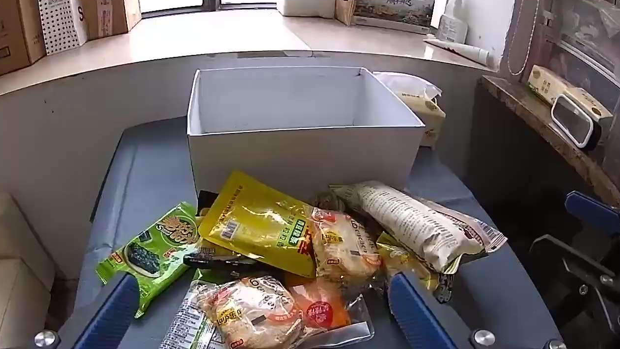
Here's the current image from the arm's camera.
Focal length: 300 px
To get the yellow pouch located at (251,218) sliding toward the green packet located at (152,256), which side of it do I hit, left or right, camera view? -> right
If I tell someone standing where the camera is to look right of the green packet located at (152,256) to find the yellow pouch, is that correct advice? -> yes
